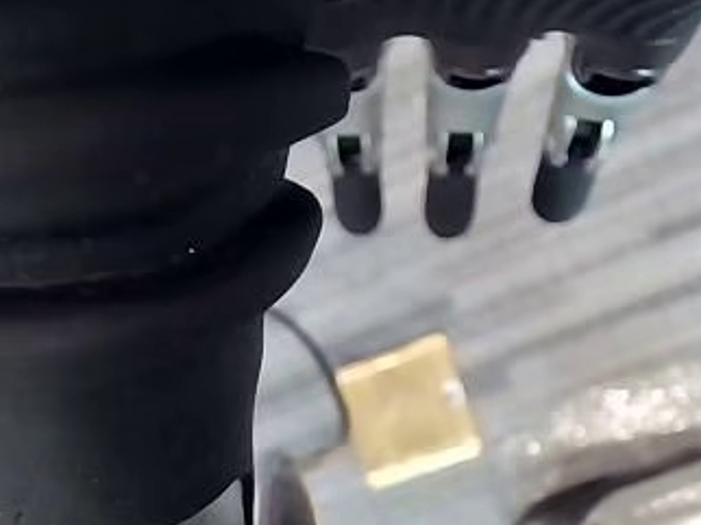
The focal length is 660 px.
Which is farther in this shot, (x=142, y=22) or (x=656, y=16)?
(x=656, y=16)

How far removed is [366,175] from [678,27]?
80 millimetres

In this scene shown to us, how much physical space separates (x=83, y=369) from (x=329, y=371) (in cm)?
56.0

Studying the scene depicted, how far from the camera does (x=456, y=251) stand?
1.943 feet

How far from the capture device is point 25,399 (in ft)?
0.208

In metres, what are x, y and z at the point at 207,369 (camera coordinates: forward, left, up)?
(0.070, 0.015, -0.011)

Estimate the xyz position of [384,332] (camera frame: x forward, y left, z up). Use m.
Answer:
(0.602, -0.031, -0.065)

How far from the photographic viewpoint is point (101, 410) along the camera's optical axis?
6.7 cm

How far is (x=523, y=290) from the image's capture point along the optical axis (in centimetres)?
56.8

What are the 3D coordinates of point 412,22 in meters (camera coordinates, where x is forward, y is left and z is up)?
(0.087, -0.008, 0.031)

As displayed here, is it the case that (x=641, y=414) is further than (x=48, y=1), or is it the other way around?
(x=641, y=414)

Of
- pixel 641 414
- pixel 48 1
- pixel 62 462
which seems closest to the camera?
pixel 48 1

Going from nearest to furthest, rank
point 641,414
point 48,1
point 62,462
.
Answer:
point 48,1
point 62,462
point 641,414

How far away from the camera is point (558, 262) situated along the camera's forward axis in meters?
0.563

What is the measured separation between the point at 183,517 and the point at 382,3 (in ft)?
0.213

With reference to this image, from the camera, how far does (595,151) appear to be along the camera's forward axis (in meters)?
0.152

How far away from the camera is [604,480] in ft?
1.718

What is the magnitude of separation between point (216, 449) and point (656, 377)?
52.8cm

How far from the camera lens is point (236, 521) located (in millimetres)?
82

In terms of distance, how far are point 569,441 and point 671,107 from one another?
0.303 m

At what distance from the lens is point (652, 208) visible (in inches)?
21.50

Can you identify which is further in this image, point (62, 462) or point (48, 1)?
point (62, 462)

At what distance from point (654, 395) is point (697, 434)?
46 millimetres
